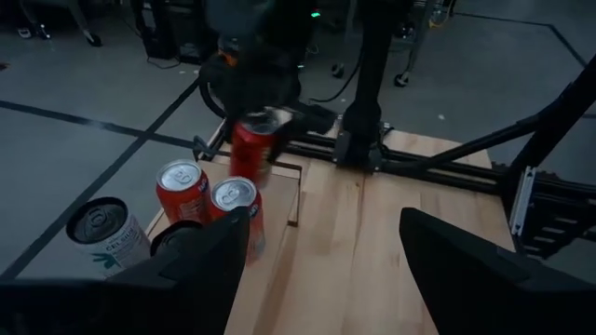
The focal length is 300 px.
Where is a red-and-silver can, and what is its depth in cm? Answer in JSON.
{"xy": [253, 138], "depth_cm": 37.9}
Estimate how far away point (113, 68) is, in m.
2.750
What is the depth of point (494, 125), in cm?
236.5
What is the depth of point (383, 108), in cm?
245.3
